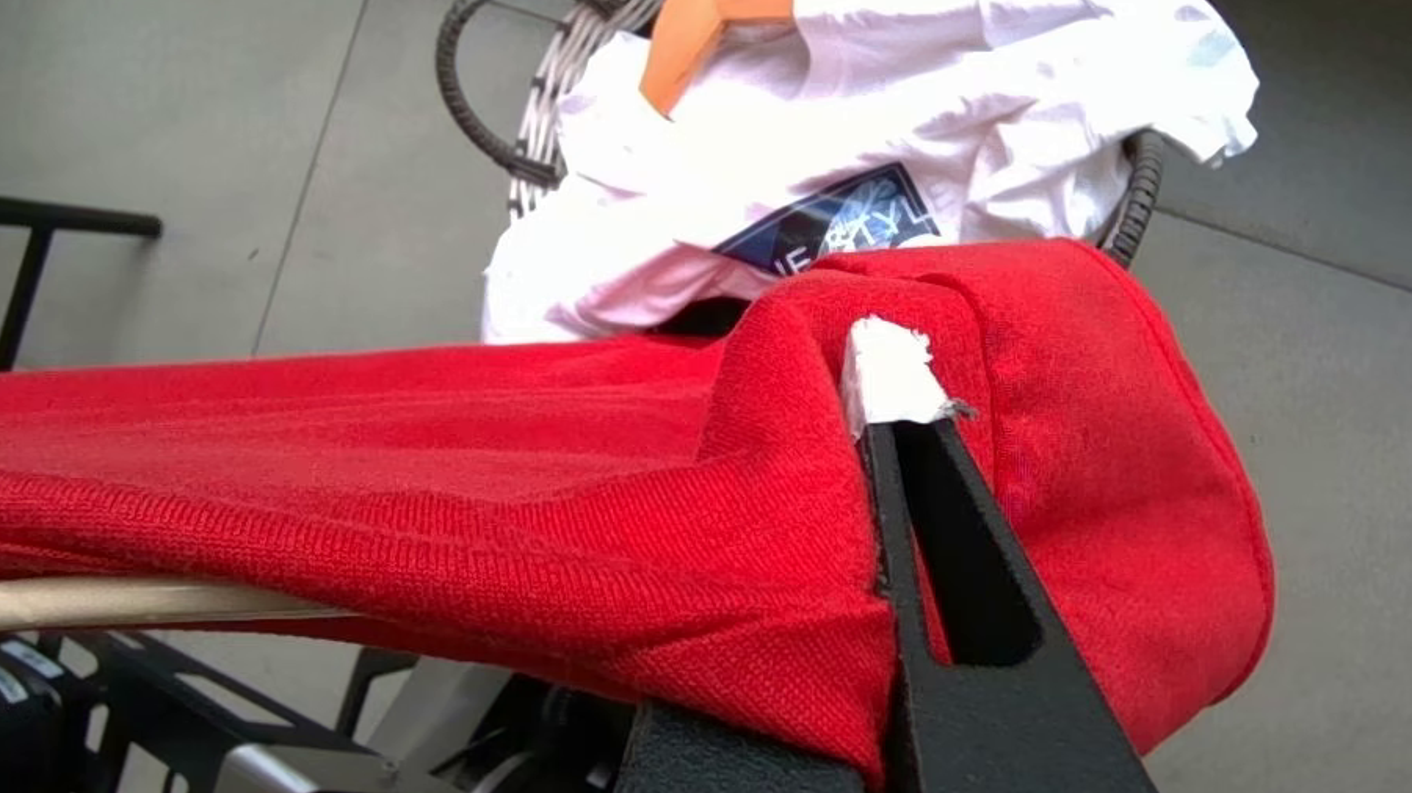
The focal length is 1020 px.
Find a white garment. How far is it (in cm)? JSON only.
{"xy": [919, 123], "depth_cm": 55.0}
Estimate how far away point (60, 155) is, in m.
1.31
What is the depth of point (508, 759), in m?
0.68
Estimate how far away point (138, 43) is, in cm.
125.8
